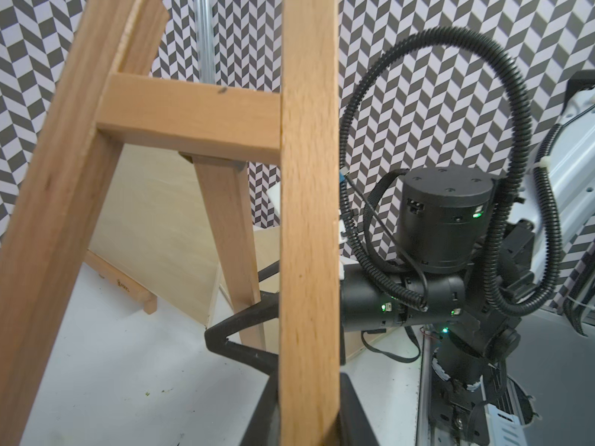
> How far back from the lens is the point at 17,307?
Approx. 8.2 cm.
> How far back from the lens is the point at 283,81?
Approx. 9.3 cm.
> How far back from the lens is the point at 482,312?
Approx. 21.9 cm.
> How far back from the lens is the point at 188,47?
Approx. 70.9 cm.
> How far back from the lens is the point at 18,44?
Approx. 40.8 cm.
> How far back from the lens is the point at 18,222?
Approx. 8.5 cm.
